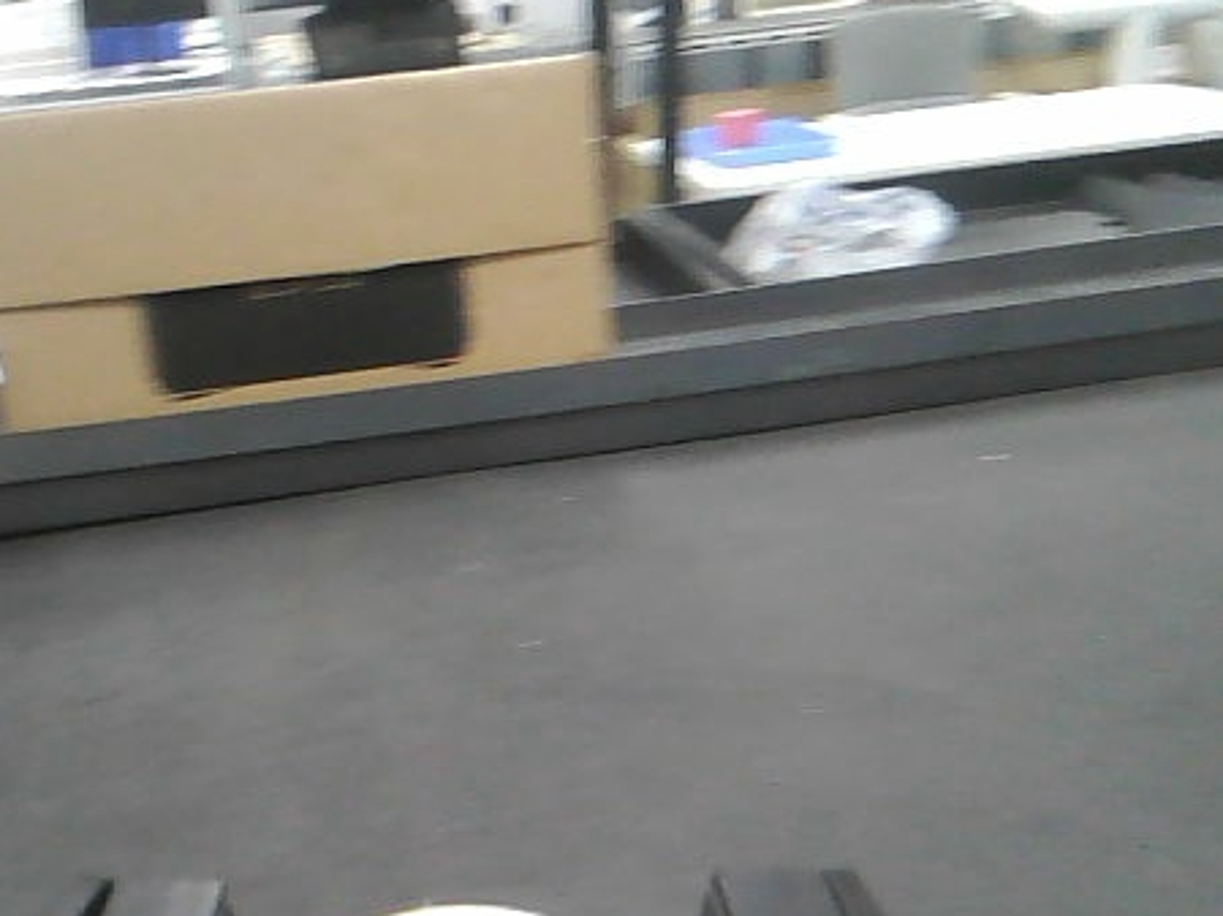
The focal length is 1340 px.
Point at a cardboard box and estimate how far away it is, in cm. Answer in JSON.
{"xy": [224, 248], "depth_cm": 98.2}
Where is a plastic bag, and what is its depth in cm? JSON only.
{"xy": [811, 229], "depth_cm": 181.1}
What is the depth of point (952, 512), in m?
0.914
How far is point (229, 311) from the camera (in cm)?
100.2
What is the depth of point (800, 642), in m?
0.775
